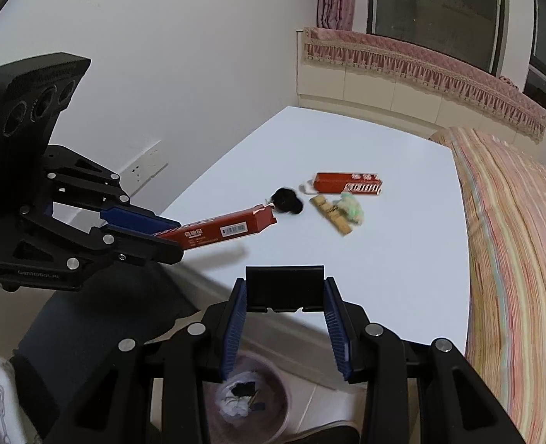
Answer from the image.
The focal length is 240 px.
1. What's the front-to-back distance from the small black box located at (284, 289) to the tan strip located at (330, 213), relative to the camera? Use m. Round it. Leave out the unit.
0.12
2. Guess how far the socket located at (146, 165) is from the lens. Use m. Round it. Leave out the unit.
0.62
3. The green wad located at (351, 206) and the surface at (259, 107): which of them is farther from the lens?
surface at (259, 107)
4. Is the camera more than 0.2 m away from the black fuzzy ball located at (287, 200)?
yes
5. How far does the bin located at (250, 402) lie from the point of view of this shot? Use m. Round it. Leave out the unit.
0.47
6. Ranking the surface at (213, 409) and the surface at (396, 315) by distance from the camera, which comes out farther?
surface at (213, 409)
